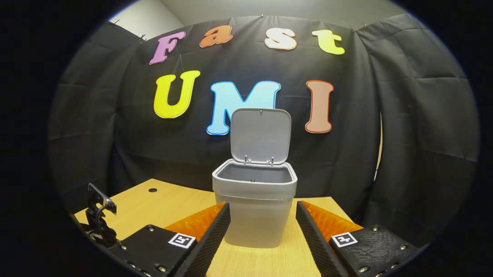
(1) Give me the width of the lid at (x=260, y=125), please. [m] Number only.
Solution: 0.197
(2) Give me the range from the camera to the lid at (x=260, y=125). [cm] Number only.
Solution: 45.8
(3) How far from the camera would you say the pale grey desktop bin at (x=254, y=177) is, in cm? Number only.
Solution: 50.1
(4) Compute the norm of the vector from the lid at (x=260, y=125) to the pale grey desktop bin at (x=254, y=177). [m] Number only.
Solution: 0.209
